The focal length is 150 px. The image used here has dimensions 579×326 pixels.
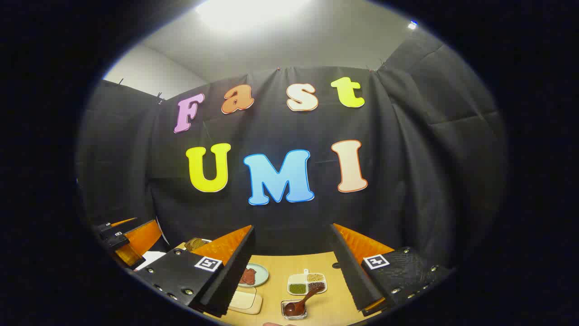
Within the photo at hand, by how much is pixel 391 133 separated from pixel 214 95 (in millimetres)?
1211

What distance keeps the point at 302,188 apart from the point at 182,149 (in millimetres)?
841

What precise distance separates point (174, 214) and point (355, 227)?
1192mm

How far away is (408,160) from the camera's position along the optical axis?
1.958 feet

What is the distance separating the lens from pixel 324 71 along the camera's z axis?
830mm

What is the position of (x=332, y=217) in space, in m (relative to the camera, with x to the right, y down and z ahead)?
(0.226, 0.316, 0.713)

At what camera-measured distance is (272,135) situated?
0.78 metres

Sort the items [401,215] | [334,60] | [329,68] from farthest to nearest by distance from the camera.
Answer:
1. [334,60]
2. [329,68]
3. [401,215]

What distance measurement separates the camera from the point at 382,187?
0.67 m

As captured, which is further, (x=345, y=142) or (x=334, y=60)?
(x=334, y=60)

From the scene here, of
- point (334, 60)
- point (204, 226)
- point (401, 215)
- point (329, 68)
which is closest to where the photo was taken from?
point (401, 215)

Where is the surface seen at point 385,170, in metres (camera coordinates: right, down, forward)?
(0.520, 0.028, 0.672)

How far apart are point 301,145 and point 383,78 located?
2.888ft

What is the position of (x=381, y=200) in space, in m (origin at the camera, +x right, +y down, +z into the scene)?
(0.504, 0.219, 0.668)

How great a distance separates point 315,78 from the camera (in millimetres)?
825

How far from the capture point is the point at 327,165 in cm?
74.3

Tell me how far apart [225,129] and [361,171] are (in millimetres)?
841

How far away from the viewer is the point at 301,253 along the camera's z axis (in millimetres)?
699

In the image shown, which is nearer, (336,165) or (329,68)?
(336,165)

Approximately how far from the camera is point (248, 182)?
75.6 cm

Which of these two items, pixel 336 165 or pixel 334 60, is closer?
pixel 336 165

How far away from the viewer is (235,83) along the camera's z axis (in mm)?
845

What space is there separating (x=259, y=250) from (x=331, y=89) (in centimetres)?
122.4
